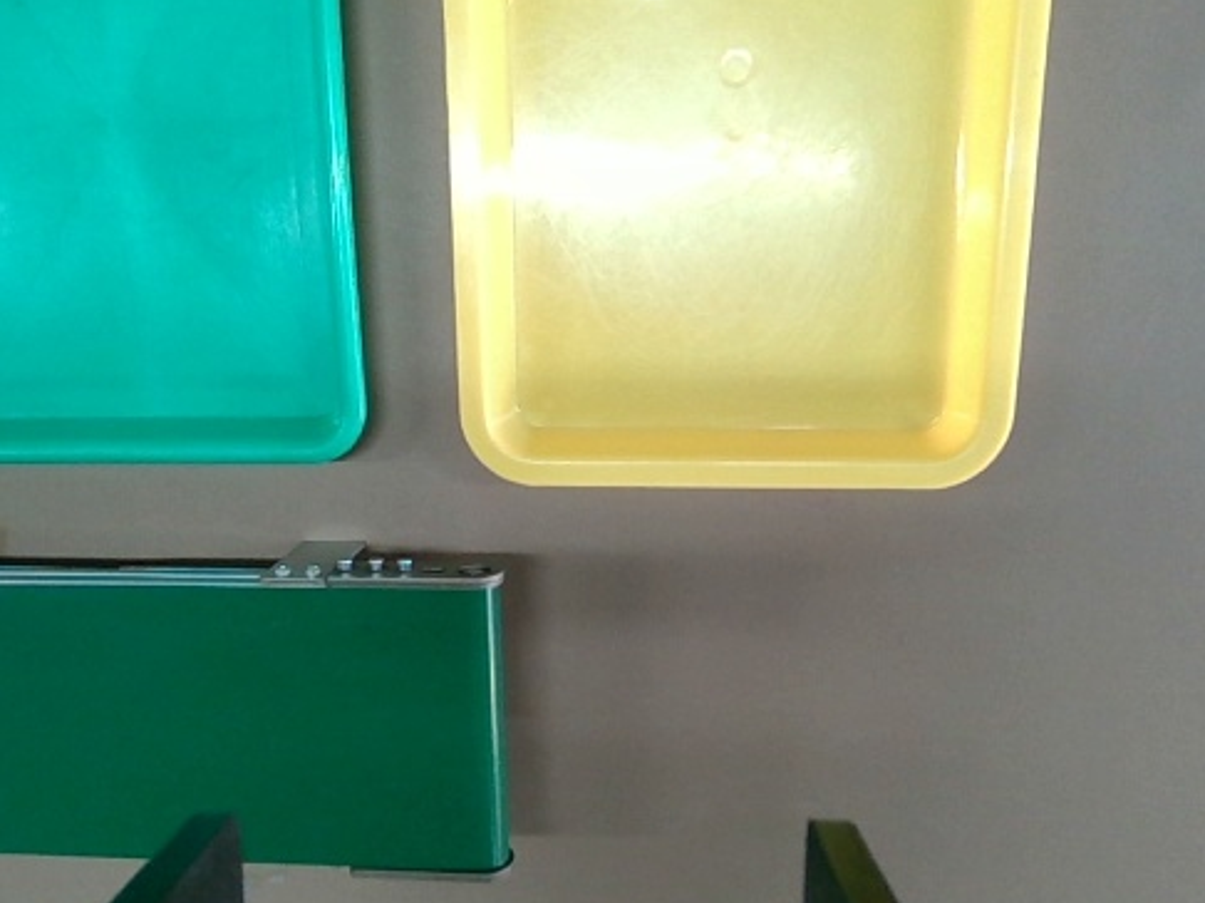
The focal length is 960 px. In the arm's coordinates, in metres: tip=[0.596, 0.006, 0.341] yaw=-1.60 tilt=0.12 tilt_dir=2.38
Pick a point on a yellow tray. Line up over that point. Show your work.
Yellow tray: pixel (747, 117)
Going straight down, the gripper lands at: (618, 486)
Offset right in the image ≈ 0.061 m
Offset up in the image ≈ 0.174 m
Image right, in the arm's axes = (cos(yaw), sin(yaw)) = (cos(-1.60), sin(-1.60)) = (-0.029, -1.000)
Image up, in the arm's axes = (-sin(yaw), cos(yaw)) = (1.000, -0.029)
Move = offset right × image right + offset up × image up = 0.061 × (-0.029, -1.000) + 0.174 × (1.000, -0.029) = (0.172, -0.066) m
Goal = tip + move = (0.596, 0.006) + (0.172, -0.066) = (0.768, -0.060) m
Distance to move = √(0.172² + (-0.066)²) = 0.184 m
Lined up to begin with (within 0.02 m)? 0.184 ≥ 0.02, so no
